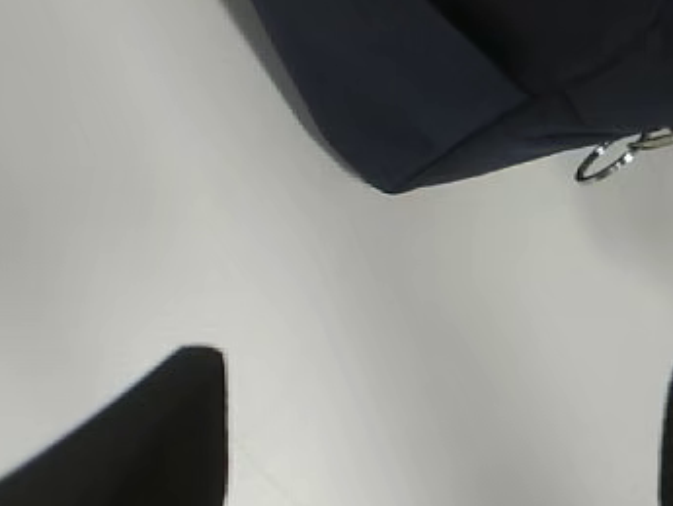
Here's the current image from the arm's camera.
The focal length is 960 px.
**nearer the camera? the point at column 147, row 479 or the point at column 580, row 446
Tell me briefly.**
It looks like the point at column 147, row 479 is nearer.

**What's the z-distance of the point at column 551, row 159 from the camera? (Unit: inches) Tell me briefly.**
About 14.1 inches from the camera.

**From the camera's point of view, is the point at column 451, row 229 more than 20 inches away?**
No

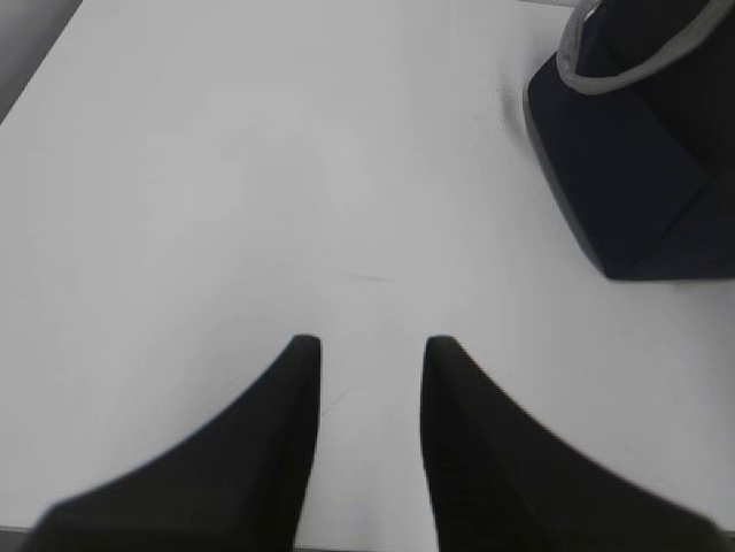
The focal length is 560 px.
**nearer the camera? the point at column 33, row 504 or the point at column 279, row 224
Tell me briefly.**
It looks like the point at column 33, row 504 is nearer.

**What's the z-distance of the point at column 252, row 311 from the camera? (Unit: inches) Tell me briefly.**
About 14.7 inches from the camera.

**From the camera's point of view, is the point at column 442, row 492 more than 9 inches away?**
No

